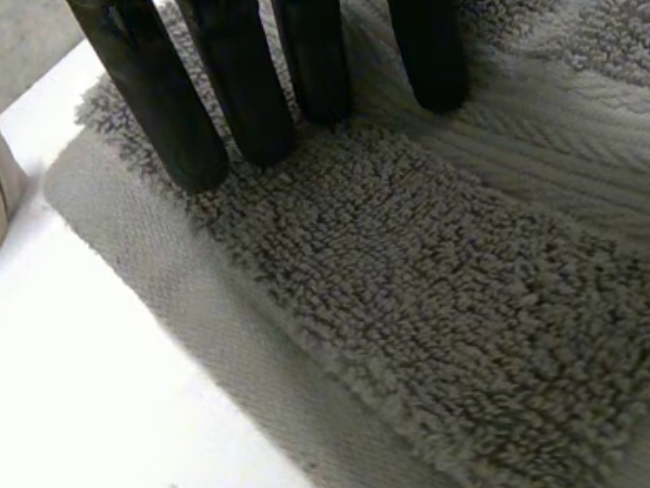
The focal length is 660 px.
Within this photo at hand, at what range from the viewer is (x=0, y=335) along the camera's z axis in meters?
0.258

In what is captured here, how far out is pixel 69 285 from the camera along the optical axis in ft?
0.832

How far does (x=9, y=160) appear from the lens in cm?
34.8

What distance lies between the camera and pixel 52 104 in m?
0.520

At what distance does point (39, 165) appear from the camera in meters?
0.405

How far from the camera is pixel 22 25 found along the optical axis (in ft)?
2.018

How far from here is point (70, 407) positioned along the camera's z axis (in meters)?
0.208
